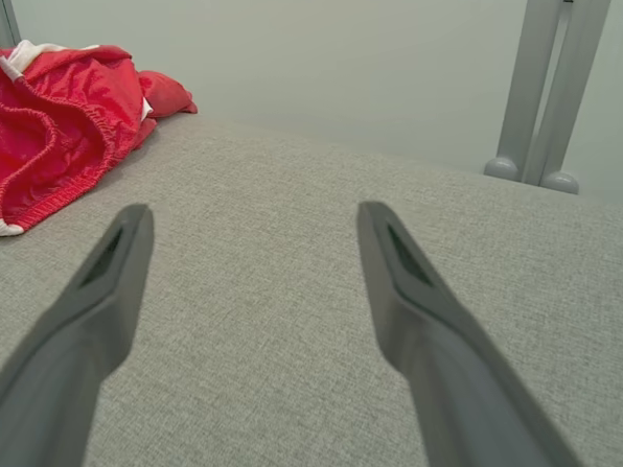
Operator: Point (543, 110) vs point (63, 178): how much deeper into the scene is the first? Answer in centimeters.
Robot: Approx. 28.9 cm
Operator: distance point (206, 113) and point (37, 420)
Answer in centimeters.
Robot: Approx. 86.1 cm
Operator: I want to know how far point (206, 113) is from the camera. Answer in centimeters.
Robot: Approx. 87.7 cm
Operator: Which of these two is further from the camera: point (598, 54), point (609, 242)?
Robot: Point (598, 54)
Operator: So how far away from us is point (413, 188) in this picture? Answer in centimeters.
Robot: Approx. 38.5 cm
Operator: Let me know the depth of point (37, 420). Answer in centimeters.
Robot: Approx. 6.2 cm
